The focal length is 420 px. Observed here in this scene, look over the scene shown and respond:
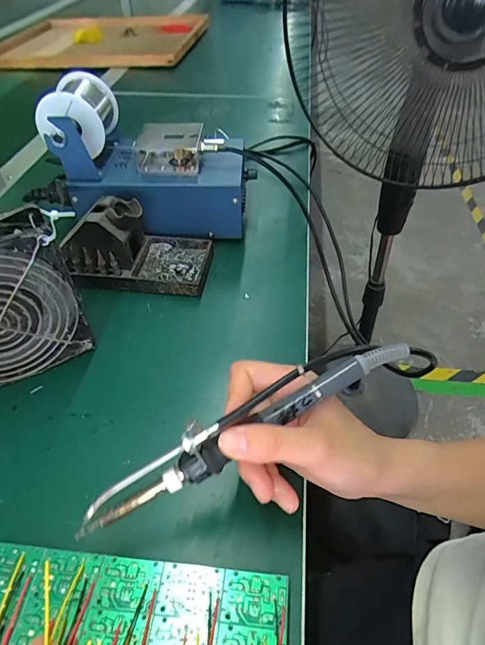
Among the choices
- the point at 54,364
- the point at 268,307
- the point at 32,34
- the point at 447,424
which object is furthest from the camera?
the point at 32,34

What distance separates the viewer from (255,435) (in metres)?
0.226

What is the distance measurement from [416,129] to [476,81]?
0.082 metres

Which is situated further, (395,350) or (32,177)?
(32,177)

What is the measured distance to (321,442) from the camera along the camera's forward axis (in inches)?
9.14

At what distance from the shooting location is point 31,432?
1.022 feet

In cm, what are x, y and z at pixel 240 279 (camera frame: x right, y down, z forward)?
(-0.2, -4.4, 44.3)

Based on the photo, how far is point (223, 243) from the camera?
47.4 centimetres

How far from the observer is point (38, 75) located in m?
0.989

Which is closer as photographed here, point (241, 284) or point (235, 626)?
point (235, 626)

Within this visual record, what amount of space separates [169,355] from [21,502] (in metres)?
0.150

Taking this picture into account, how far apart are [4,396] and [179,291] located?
0.174 metres

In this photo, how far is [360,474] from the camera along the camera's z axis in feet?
0.794

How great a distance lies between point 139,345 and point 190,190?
171 millimetres

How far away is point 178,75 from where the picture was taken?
3.282 feet

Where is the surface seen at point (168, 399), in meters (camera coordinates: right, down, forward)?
(-0.058, 0.061, 0.332)

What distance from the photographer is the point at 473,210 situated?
201.7 centimetres

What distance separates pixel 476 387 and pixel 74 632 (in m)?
1.309

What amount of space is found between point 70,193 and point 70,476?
11.49 inches

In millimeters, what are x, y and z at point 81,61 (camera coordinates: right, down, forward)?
(-364, -590, 982)

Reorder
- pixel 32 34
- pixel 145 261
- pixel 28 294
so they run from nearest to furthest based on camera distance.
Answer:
1. pixel 28 294
2. pixel 145 261
3. pixel 32 34

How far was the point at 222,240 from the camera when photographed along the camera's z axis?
0.475 m
